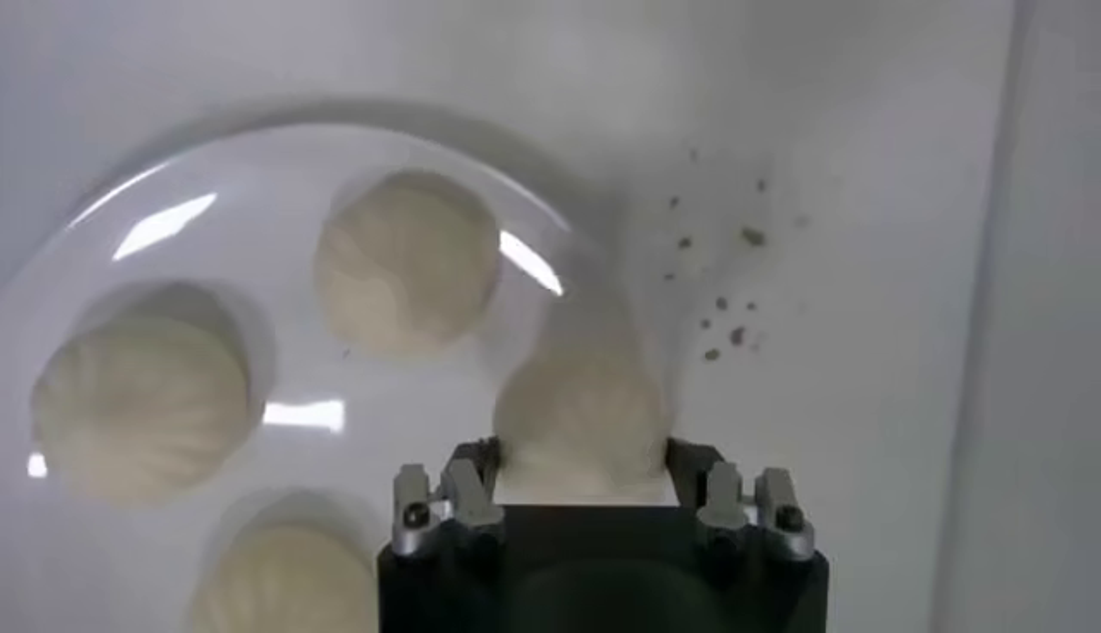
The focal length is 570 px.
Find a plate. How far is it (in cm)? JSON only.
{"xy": [203, 227], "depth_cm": 25.2}
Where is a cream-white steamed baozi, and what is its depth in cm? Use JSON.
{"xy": [140, 398], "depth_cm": 22.0}
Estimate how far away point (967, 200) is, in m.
0.339
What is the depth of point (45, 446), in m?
0.219
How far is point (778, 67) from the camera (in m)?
0.317
